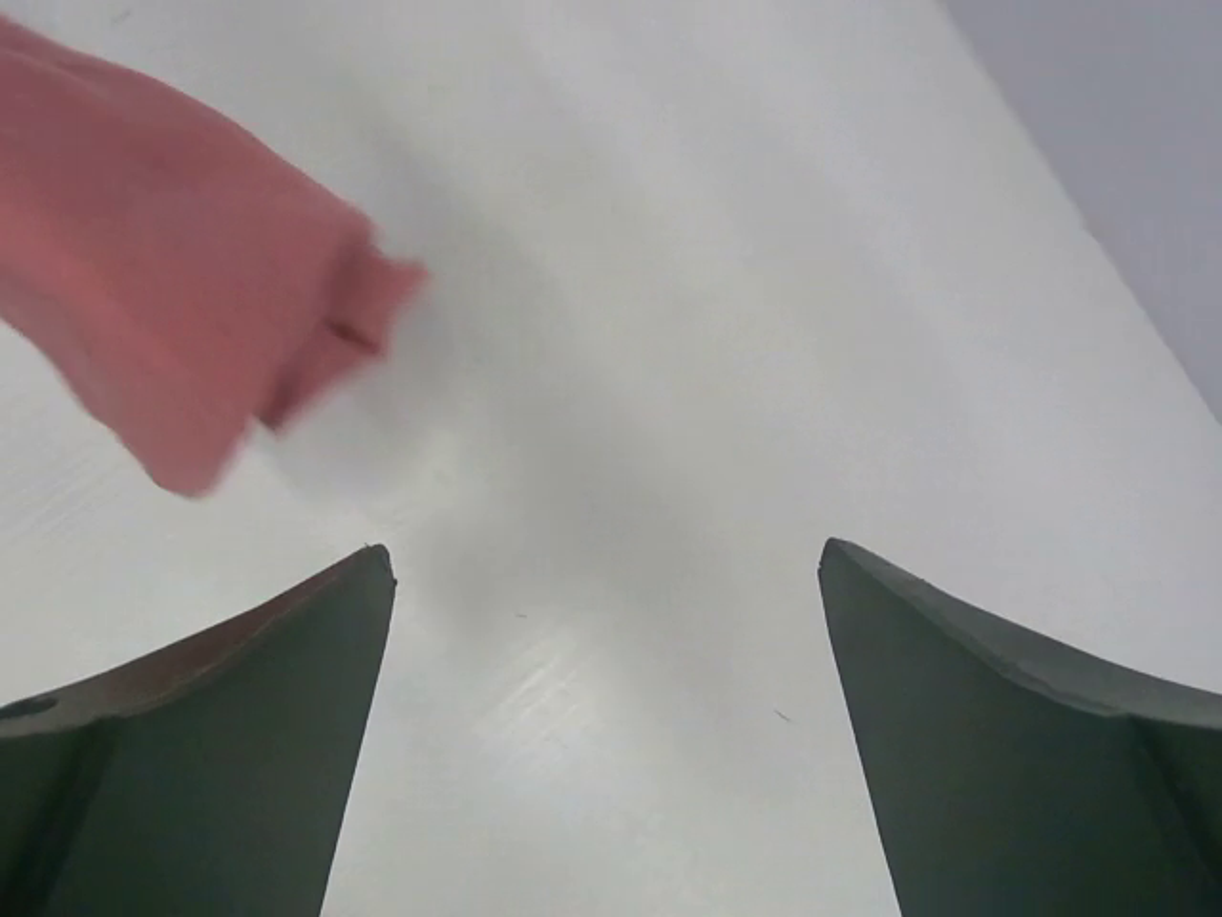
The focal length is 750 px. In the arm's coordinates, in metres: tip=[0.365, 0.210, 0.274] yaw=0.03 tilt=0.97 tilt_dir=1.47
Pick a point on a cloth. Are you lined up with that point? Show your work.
Cloth: pixel (197, 287)
Spot straight below the gripper: (525, 537)
Error right in the picture: about -0.109 m
Error up in the picture: about 0.077 m
Picture right, in the arm's axes = (cos(yaw), sin(yaw)) = (cos(0.03), sin(0.03)) = (1.000, 0.030)
Picture up, in the arm's axes = (-sin(yaw), cos(yaw)) = (-0.030, 1.000)
Move = error right * picture right + error up * picture up = -0.109 * (1.000, 0.030) + 0.077 * (-0.030, 1.000) = (-0.111, 0.074) m
Goal = tip + move = (0.365, 0.210) + (-0.111, 0.074) = (0.254, 0.284) m
Length of the move = sqrt((-0.111)^2 + 0.074^2) = 0.133 m
Lined up (within 0.02 m)? 0.133 >= 0.02, so no
